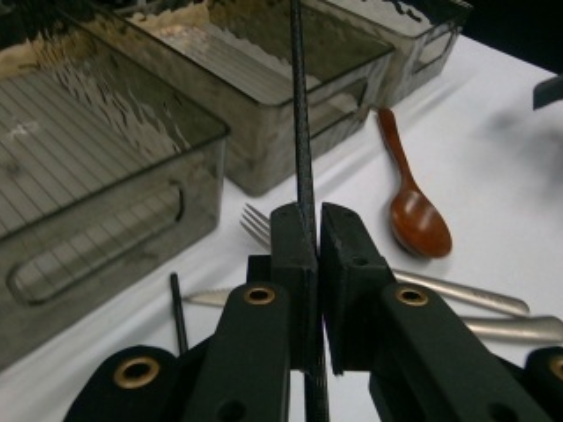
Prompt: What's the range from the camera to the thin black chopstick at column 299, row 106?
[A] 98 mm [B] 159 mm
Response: [B] 159 mm

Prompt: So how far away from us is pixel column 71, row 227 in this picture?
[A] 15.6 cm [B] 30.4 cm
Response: [A] 15.6 cm

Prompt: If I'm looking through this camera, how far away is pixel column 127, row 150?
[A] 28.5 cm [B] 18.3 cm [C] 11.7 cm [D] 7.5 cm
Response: [A] 28.5 cm

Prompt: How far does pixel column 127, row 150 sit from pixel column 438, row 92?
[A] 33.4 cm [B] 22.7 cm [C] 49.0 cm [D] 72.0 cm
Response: [A] 33.4 cm

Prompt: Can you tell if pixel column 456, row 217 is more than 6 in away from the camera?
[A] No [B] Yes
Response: [B] Yes

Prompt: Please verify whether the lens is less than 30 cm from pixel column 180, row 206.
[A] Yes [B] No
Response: [A] Yes

